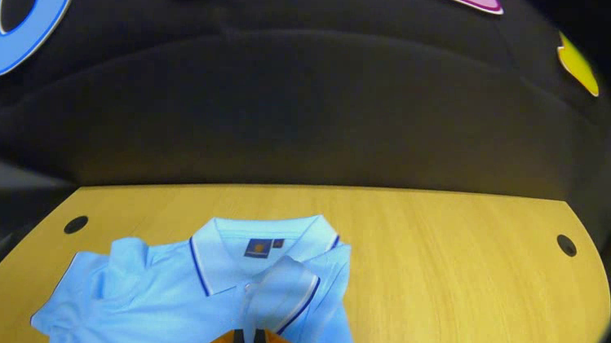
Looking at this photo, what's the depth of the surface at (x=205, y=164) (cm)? approx. 37.7 centimeters
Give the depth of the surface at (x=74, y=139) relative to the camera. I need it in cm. approx. 31.3 centimeters
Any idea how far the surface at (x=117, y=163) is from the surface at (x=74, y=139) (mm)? approx. 96 millimeters
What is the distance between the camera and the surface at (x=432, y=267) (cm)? approx. 24.1 centimeters
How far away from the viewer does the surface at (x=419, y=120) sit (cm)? approx. 31.6 centimeters
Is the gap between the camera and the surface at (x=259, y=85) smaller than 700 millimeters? yes
